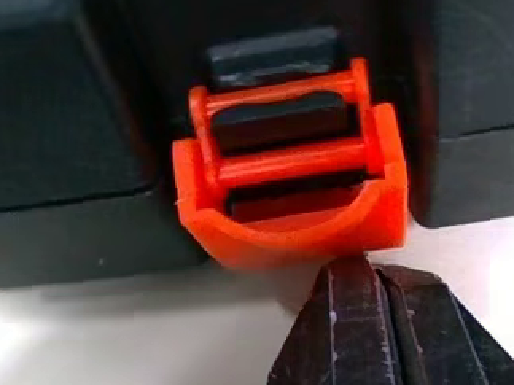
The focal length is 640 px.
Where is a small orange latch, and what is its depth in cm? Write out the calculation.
Location: (296, 215)
Edges: (177, 186), (401, 148)
Size in pixels = sqrt((401 - 177)^2 + (186 - 148)^2) = 227 px
Physical size: about 2.6 cm
Depth = focal length * physical size / size in pixels = 640 * 2.6 / 227 = 7.3 cm
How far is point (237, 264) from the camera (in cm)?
8.1
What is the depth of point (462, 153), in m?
0.08
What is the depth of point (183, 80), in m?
0.08
